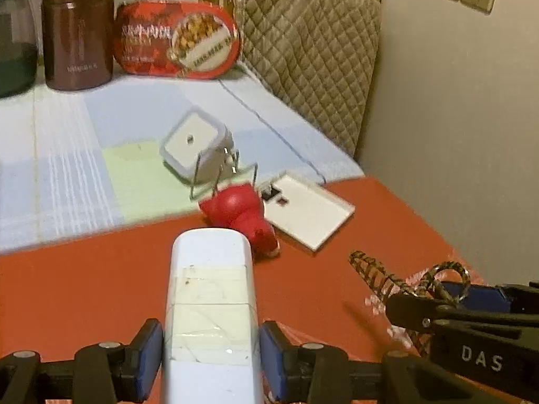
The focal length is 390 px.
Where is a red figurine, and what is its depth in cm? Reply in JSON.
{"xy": [236, 207], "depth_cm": 31.5}
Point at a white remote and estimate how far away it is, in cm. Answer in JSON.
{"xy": [213, 394], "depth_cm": 12.9}
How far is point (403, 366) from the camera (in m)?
0.083
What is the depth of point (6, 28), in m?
0.449
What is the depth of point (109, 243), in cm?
31.9
